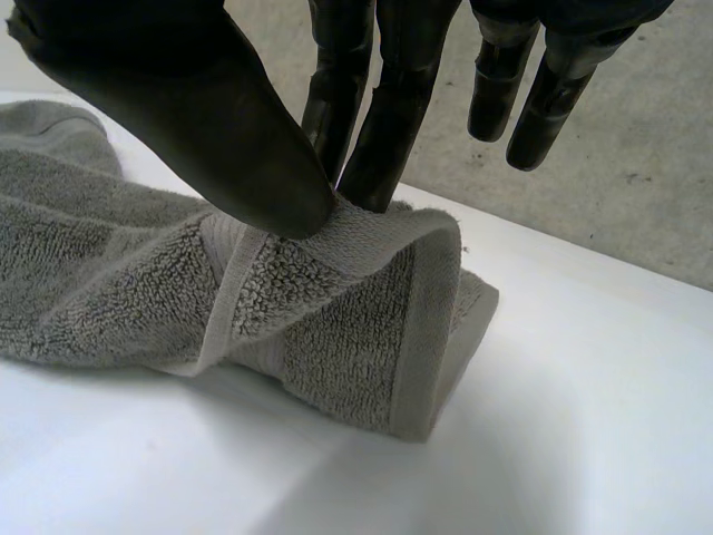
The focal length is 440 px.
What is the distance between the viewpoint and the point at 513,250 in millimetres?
552

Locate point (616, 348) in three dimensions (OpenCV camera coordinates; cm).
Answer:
(23.7, 7.6, 39.1)

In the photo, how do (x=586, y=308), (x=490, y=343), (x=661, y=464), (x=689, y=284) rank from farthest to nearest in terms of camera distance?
(x=689, y=284)
(x=586, y=308)
(x=490, y=343)
(x=661, y=464)

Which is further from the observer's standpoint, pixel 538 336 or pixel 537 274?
pixel 537 274

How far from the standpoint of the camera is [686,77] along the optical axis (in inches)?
20.13

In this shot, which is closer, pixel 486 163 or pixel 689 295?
pixel 689 295

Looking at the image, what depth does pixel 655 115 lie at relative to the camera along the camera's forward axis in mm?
535

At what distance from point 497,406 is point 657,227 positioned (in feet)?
1.38

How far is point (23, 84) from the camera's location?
0.80 m

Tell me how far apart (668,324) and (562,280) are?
0.11 m

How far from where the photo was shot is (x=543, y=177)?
0.62 meters

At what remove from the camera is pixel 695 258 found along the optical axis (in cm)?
55.0

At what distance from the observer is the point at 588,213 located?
0.60m

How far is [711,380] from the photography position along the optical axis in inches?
14.71

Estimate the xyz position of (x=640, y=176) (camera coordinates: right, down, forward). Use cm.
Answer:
(37.0, -11.2, 56.0)

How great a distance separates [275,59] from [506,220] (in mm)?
512

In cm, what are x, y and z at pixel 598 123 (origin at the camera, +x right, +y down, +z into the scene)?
(32.1, -18.4, 56.8)

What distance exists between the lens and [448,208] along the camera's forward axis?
2.161ft

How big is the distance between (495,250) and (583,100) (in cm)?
23.7

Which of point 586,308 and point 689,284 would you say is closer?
point 586,308

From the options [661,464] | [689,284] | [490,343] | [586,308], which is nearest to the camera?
[661,464]

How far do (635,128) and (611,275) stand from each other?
19.0cm

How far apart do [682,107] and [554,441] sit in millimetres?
466
